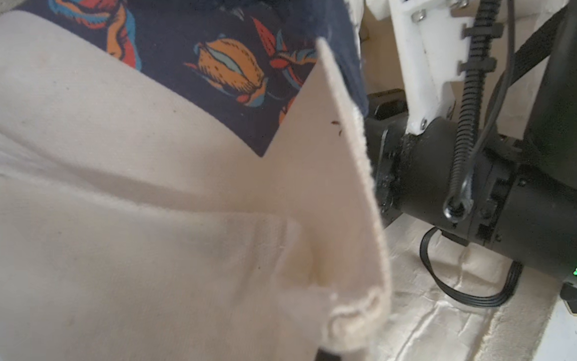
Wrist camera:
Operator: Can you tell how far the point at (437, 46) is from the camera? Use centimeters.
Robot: Estimated at 16.9 cm.
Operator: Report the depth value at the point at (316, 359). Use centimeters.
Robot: The depth is 7.6 cm.
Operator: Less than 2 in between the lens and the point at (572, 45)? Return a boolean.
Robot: false
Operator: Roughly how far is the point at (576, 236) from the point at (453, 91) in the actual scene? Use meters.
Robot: It's about 0.082 m.
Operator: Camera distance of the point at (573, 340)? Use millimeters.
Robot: Around 415 mm.
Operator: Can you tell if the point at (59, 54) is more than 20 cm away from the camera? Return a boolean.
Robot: false
